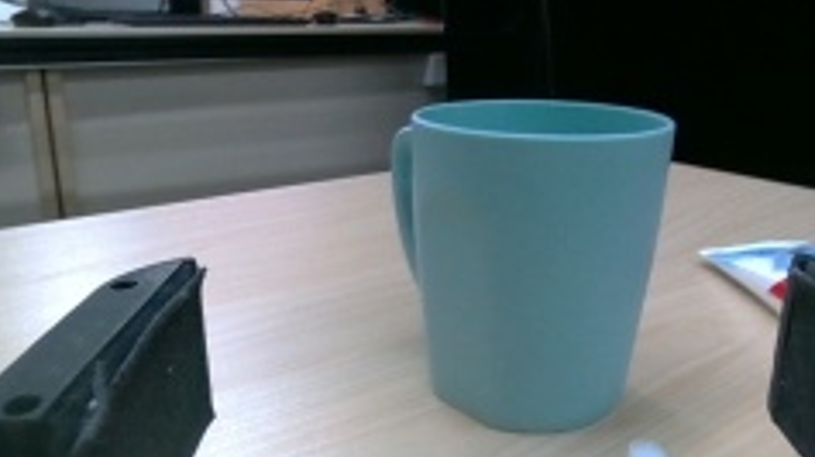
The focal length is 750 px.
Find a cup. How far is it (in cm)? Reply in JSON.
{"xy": [527, 173], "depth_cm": 21.5}
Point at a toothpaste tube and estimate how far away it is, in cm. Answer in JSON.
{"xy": [754, 262], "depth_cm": 37.3}
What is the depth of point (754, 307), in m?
0.357
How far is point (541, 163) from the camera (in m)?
0.213
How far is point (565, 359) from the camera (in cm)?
24.0
